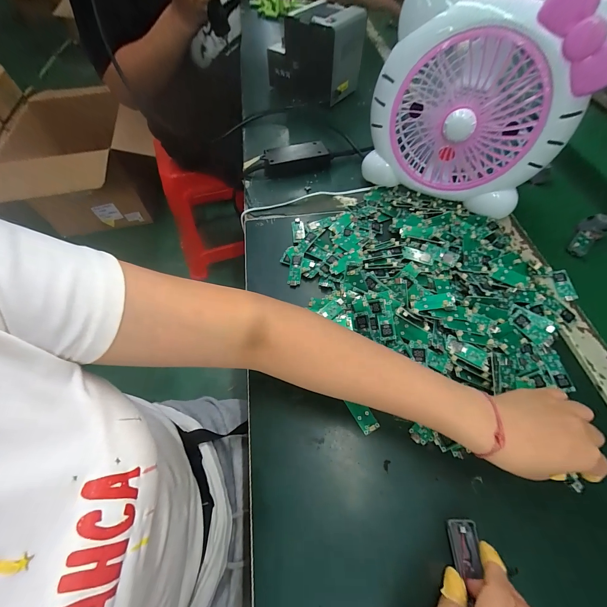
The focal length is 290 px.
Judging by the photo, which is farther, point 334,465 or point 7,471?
point 334,465

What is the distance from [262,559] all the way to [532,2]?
587mm

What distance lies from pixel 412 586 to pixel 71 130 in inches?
73.75

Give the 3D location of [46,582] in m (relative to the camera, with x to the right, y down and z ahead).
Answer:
(-0.120, 0.130, 0.135)

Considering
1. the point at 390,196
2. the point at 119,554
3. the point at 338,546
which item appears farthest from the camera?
the point at 390,196

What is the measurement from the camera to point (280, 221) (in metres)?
0.48

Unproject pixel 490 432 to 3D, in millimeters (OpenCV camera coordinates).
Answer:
(148, 102, 228)

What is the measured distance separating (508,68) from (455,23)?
10.2 cm

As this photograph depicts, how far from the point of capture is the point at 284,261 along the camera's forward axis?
432 millimetres

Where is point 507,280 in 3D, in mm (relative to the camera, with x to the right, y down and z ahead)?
(278, -31, 394)

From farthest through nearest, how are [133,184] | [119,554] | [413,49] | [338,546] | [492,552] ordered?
1. [133,184]
2. [413,49]
3. [338,546]
4. [492,552]
5. [119,554]

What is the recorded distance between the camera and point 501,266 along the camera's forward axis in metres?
0.40

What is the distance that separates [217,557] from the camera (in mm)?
330

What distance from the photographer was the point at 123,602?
0.16 metres

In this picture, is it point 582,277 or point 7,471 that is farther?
point 582,277

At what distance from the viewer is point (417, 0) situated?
13.35 inches

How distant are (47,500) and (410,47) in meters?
0.53

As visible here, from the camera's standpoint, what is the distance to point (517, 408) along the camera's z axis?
0.25m

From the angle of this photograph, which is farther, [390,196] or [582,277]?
[582,277]

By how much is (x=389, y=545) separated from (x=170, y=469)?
0.22m

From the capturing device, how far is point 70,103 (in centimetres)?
125.7

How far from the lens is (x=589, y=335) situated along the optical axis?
1.196 feet

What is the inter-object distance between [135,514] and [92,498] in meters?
0.03
